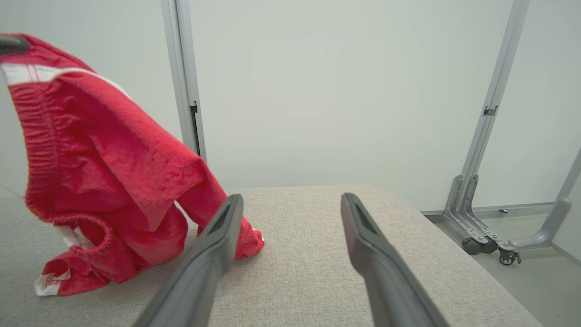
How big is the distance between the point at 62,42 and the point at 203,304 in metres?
0.91

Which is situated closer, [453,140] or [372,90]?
[372,90]

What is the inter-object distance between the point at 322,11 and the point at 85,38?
0.65 metres

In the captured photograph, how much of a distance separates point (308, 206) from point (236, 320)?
0.780ft

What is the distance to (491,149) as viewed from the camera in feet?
3.03

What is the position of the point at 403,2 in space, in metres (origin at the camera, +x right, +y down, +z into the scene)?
(0.322, -0.460, 0.715)

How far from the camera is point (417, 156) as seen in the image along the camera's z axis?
2.946ft

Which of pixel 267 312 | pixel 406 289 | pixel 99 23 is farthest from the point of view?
pixel 99 23

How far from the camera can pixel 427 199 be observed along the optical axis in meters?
0.97

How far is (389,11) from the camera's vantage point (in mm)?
720

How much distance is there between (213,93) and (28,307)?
0.63 metres

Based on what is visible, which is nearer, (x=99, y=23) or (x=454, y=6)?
(x=99, y=23)

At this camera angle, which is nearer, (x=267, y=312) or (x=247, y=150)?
(x=267, y=312)

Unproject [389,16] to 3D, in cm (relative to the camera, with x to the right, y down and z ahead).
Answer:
(28.7, -42.5, 72.4)

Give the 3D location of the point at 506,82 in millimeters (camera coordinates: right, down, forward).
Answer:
(738, -277, 830)

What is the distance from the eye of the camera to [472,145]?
2.966 feet

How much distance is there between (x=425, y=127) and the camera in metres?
0.86

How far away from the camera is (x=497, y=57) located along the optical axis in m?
0.80

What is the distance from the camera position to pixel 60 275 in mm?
242

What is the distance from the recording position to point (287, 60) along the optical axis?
0.73m

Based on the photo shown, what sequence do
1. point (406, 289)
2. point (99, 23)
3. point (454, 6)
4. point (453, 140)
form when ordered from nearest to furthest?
point (406, 289) < point (99, 23) < point (454, 6) < point (453, 140)

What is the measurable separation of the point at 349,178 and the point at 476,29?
609 millimetres

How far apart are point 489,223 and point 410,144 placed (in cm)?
54.1
